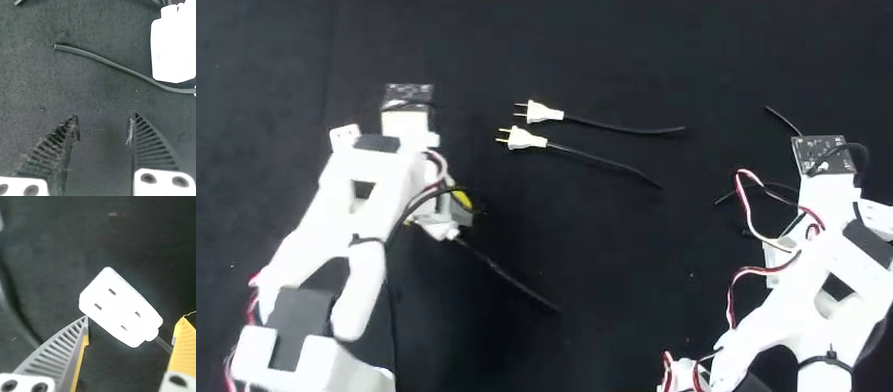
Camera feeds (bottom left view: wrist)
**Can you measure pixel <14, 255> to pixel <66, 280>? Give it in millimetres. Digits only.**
36

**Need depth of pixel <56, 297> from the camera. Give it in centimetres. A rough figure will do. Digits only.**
13

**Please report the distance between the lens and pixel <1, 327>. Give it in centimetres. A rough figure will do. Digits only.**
14

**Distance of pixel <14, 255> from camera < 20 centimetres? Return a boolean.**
True

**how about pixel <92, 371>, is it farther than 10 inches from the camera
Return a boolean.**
False

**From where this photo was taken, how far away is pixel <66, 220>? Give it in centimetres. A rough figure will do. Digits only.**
11

